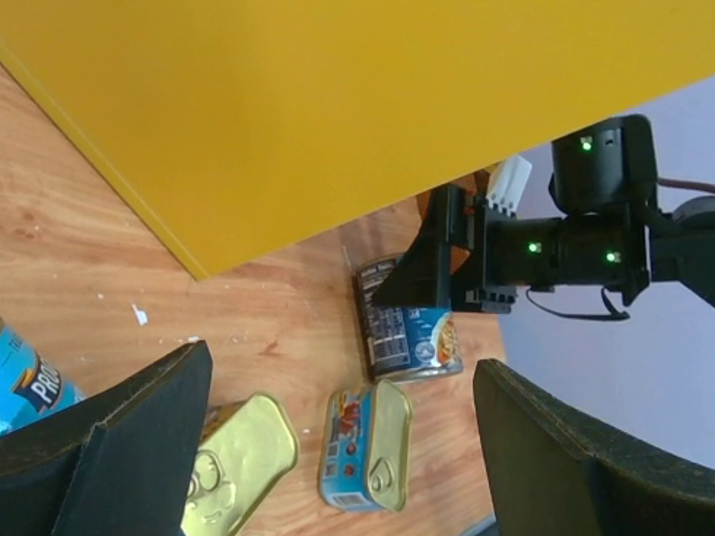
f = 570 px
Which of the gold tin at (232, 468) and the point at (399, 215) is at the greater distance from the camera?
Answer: the point at (399, 215)
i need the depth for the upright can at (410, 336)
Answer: roughly 50 centimeters
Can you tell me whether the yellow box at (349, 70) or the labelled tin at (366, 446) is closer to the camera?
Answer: the yellow box
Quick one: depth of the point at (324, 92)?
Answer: roughly 28 centimeters
